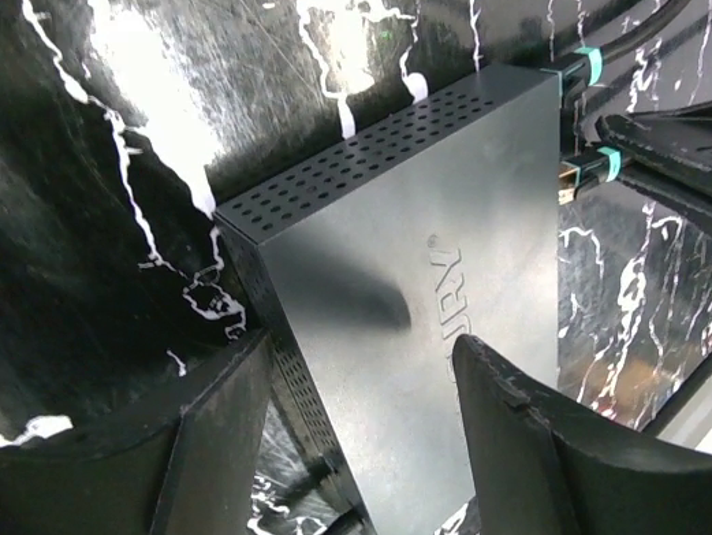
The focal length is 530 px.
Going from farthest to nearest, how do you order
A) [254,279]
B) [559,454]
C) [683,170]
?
[683,170] > [254,279] > [559,454]

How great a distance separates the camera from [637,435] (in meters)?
0.080

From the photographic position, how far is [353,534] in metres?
0.221

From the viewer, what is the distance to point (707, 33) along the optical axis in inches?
9.29

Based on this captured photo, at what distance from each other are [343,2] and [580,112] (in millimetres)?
115

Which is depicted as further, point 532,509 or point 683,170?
point 683,170

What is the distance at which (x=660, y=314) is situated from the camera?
34.1 centimetres

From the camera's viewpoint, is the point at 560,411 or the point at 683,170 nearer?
the point at 560,411

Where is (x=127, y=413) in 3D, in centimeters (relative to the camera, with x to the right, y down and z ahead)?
(-3.7, 2.4, 8.7)

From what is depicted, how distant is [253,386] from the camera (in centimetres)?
12.6

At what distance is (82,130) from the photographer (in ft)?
0.349

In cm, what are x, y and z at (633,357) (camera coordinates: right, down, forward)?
(18.2, 5.9, 34.2)

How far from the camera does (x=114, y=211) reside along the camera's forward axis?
116mm

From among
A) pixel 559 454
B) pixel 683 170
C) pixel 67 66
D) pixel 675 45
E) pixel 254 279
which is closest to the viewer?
pixel 559 454

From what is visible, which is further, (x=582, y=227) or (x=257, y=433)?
(x=582, y=227)

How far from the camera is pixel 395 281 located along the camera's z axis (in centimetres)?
13.7

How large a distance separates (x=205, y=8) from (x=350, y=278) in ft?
0.215

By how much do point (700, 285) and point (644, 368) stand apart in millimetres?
71

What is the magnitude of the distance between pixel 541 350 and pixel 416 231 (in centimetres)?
9.4

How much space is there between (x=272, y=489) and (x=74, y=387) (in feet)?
0.268

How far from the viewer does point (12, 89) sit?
0.320 feet

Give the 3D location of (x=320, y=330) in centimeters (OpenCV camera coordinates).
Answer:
(-0.8, 1.5, 12.9)

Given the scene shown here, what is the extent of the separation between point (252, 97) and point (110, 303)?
5.7 cm
